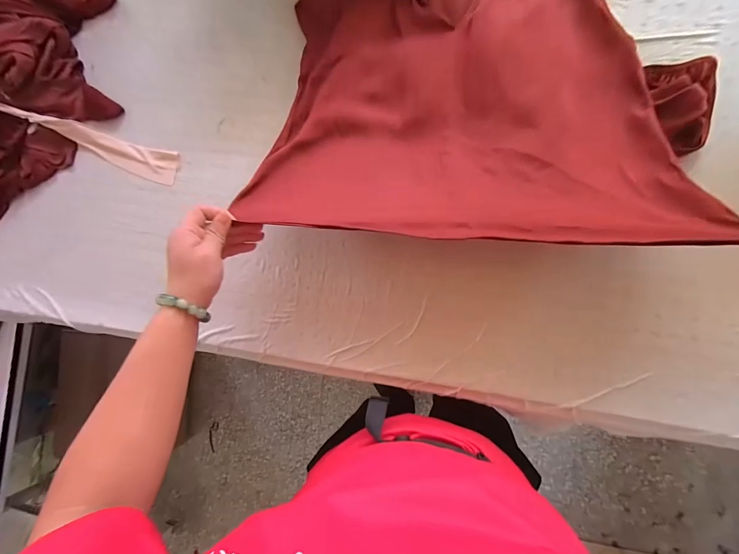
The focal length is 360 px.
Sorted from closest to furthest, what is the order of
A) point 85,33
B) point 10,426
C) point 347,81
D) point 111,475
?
point 111,475, point 347,81, point 85,33, point 10,426

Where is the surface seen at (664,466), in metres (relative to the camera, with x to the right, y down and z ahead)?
(1.035, 0.669, 1.297)

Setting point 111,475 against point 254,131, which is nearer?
point 111,475

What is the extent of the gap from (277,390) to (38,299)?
0.983 m

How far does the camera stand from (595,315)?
525mm

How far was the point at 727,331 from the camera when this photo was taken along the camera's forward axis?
489mm

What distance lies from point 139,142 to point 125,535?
59.8cm

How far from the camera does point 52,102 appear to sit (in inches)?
24.38

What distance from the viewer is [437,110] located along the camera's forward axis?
1.737ft

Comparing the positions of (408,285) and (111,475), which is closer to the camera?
(111,475)

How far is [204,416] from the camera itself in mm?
1526

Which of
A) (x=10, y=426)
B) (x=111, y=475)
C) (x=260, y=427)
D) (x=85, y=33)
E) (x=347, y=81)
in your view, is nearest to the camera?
(x=111, y=475)

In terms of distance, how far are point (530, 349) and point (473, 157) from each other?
0.282 meters

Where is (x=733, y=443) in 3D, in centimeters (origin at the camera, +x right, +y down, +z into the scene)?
(47.6, 22.0, 48.8)

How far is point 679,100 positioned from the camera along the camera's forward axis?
480mm

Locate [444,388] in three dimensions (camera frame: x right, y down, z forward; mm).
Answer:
(111, 166, 534)

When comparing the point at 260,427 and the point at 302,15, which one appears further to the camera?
the point at 260,427

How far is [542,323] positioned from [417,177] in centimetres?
27.5

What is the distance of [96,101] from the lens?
0.636 m

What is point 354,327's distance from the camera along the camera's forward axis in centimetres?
55.3

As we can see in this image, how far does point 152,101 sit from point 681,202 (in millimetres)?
783

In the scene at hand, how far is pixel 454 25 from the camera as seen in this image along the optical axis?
549 millimetres

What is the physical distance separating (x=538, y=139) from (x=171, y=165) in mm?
569
